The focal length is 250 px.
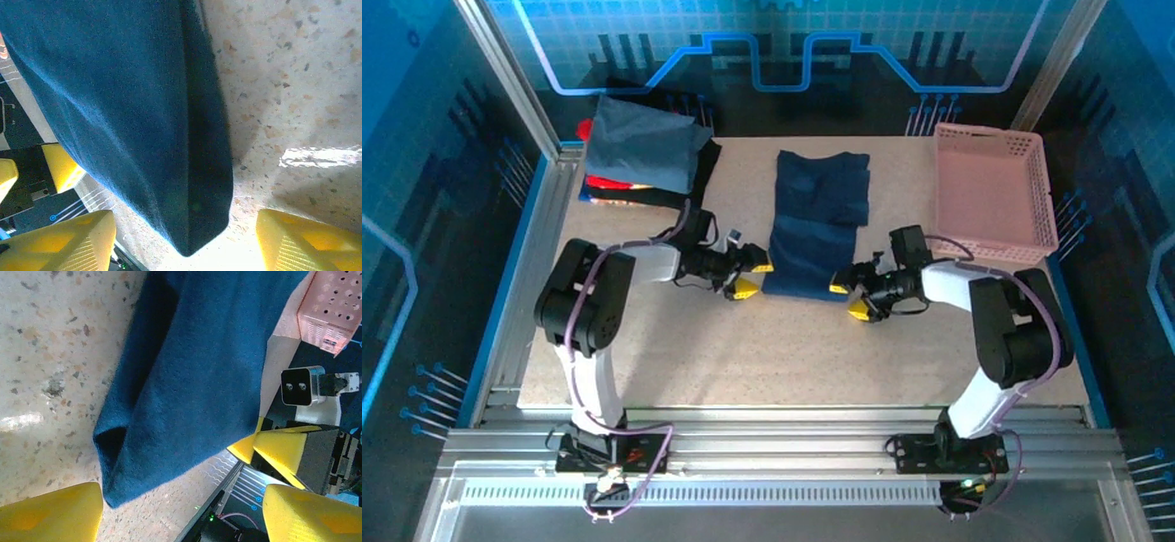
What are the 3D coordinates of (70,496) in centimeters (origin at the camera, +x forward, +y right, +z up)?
(7.7, -3.4, -2.8)

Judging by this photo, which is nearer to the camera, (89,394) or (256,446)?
(89,394)

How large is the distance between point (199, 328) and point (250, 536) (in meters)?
0.47

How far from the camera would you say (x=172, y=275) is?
95mm

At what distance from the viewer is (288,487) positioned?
86mm

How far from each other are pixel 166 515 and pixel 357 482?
21.4 cm

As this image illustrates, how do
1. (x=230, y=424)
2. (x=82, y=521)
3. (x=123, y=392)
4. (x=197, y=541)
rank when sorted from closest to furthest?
(x=82, y=521), (x=123, y=392), (x=230, y=424), (x=197, y=541)

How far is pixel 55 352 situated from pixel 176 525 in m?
0.32

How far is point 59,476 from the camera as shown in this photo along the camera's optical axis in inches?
3.79

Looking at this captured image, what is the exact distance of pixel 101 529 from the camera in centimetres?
14.9

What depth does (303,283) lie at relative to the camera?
1.072ft

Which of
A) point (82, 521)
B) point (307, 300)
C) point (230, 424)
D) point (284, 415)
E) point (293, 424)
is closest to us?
point (82, 521)

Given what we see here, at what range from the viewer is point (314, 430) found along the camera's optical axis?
0.21 metres

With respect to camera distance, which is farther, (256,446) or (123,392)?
(256,446)

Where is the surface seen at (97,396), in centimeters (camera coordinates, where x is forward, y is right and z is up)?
(9.4, -3.2, 0.4)

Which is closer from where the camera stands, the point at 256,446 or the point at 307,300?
the point at 256,446

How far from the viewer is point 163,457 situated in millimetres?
110

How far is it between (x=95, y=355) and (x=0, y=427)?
0.04 meters

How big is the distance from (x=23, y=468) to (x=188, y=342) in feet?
0.24

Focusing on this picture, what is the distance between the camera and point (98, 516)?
0.09m

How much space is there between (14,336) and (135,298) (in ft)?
0.14

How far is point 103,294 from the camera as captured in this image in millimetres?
76

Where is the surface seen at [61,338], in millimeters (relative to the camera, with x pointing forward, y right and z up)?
(71, -35, 20)
